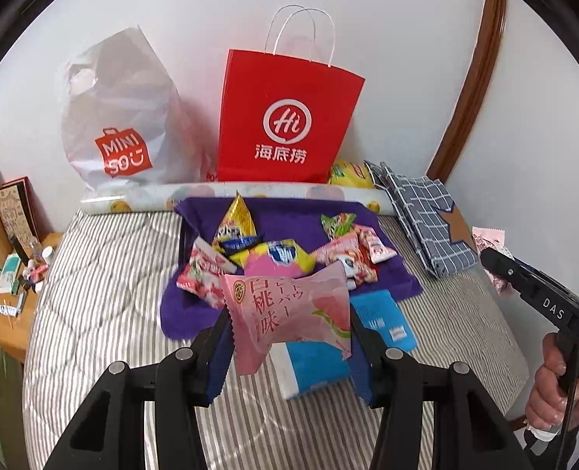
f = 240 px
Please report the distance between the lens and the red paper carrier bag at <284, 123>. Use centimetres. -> 38.5 centimetres or so.
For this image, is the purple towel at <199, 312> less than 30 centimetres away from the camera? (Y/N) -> Y
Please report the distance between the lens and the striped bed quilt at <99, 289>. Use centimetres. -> Approximately 24.1 centimetres.
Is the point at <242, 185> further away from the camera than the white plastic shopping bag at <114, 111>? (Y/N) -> Y
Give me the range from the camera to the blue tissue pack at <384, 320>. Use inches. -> 9.5 inches or so.
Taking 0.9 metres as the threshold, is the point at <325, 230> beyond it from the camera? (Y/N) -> N
